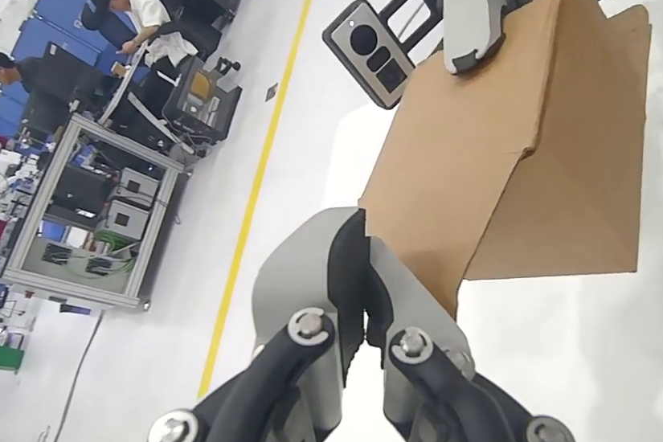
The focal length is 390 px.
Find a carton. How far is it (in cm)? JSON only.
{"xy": [471, 152], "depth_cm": 13.1}
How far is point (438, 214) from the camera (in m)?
0.134
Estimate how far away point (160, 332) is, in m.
2.591
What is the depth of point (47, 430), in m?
3.664
